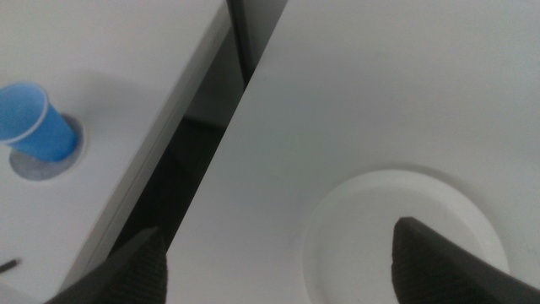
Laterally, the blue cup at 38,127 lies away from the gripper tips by twenty-three centimetres to the left.
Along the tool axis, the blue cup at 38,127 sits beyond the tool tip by twenty-seven centimetres.
